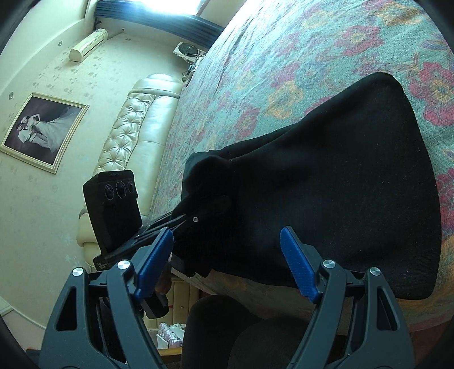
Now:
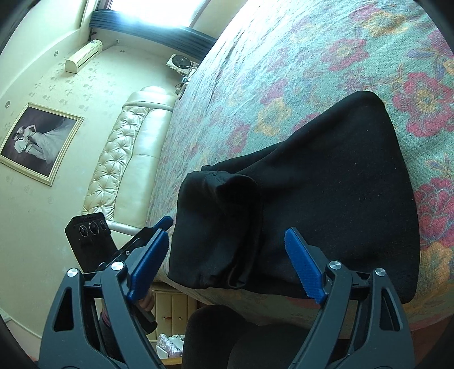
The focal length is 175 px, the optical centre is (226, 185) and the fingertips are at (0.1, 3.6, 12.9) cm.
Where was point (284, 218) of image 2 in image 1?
[291, 205]
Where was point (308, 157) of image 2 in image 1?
[324, 139]
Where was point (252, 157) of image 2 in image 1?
[261, 139]
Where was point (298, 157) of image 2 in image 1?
[313, 139]
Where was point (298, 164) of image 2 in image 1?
[313, 146]
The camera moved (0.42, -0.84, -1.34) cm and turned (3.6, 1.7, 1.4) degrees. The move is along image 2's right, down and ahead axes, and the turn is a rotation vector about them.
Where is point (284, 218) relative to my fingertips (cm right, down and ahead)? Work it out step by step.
Match in image 1: (291, 205)
Lens distortion: small
Without the rotation = (291, 205) rotated by (-3.6, -1.7, -1.4) degrees = (286, 214)
Shift in y = 214 - 218 = -4 px, too small to triangulate
Depth ≈ 16.7 cm
Right of the camera ≈ 5.8 cm
Down from the camera ≈ 3.3 cm
From the fingertips = (right, down, depth) - fingertips = (5.8, 3.3, 16.7) - (0.1, 3.6, 12.9) = (5.7, -0.3, 3.8) cm
Between the fingers? no
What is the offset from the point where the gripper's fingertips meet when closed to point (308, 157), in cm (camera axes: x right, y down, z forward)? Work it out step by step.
Match in image 1: (324, 139)
Lens distortion: too large to triangulate
Depth ≈ 14.8 cm
Right of the camera ≈ 7.5 cm
Down from the camera ≈ -2.6 cm
From the fingertips = (right, down, depth) - fingertips = (7.5, -2.6, 14.8) - (0.1, 3.6, 12.9) = (7.4, -6.2, 1.9) cm
Between the fingers? no
